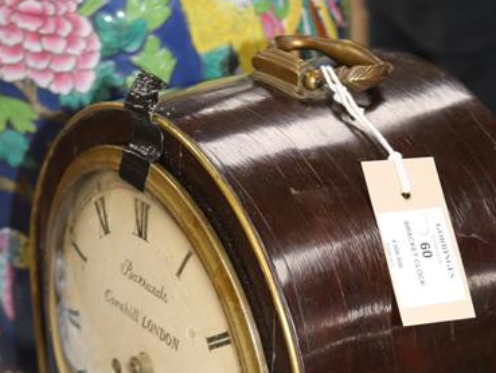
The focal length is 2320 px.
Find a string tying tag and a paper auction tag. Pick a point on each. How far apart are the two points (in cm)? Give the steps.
String tying tag: pixel (366, 125), depth ≈ 101.7 cm
Paper auction tag: pixel (418, 243), depth ≈ 100.0 cm
Gap across the image ≈ 5.7 cm
Depth gap = 101.7 - 100.0 = 1.7 cm
Total distance = √(gap across the image² + depth gap²) = √(5.7² + 1.7²) = 5.9 cm
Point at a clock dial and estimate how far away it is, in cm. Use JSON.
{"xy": [159, 360], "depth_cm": 106.4}
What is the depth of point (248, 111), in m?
1.017
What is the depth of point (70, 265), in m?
1.116
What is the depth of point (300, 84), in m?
1.025
